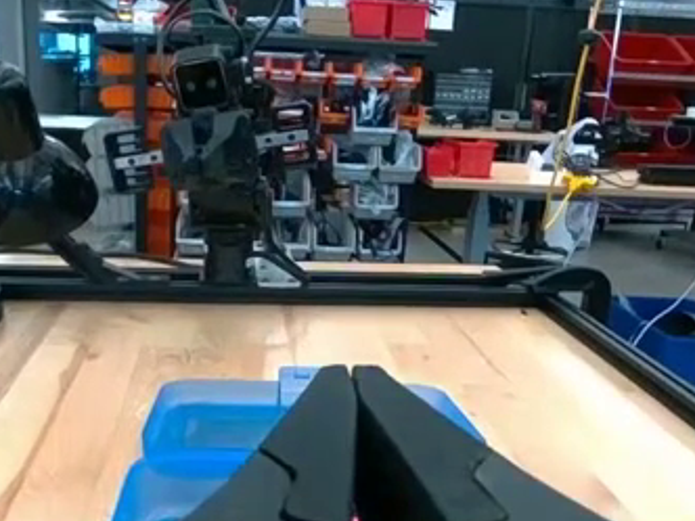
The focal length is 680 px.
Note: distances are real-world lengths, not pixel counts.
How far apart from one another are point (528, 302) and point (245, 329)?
1.113ft

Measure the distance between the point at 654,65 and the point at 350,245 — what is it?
2.359 meters

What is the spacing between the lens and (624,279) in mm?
3559

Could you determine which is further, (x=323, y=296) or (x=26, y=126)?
(x=323, y=296)

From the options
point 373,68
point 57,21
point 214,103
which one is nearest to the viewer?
point 214,103

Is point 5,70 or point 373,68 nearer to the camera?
point 5,70

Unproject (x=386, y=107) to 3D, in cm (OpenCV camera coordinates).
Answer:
(11.8, -49.1, 222.2)

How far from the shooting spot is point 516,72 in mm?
4355

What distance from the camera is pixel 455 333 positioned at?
2.293 ft

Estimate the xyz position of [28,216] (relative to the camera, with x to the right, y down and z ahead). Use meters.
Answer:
(-0.290, -0.040, 0.590)

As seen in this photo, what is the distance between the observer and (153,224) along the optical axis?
97.05 inches

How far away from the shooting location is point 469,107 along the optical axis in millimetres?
3822

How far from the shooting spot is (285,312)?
0.719 m

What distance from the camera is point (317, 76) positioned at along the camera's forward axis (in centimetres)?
219.0

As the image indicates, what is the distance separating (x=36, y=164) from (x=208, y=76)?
17.4cm

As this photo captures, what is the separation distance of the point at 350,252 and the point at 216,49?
5.602ft

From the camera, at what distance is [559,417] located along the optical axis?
21.35 inches

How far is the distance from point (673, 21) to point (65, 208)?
5344 mm

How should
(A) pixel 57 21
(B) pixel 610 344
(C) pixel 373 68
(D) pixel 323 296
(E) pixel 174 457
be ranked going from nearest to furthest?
(E) pixel 174 457, (B) pixel 610 344, (D) pixel 323 296, (C) pixel 373 68, (A) pixel 57 21

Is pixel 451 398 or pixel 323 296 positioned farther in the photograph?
pixel 323 296

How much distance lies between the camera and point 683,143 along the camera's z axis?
3.584 metres

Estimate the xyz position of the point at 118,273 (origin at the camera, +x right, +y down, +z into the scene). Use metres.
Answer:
(-0.255, 0.014, 0.729)

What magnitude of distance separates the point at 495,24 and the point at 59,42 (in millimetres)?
2798
